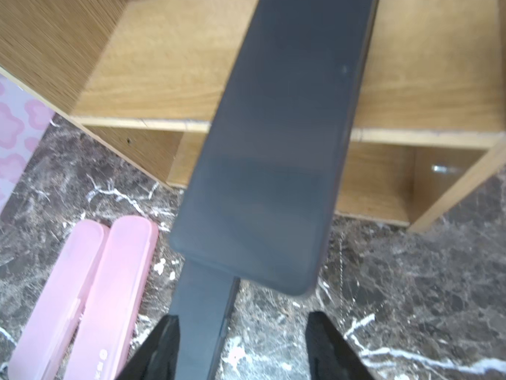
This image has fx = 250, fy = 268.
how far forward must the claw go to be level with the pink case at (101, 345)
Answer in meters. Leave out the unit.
0.13
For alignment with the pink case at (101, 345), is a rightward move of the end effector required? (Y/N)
N.
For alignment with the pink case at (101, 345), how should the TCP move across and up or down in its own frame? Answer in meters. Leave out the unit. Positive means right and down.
[-0.17, 0.21]
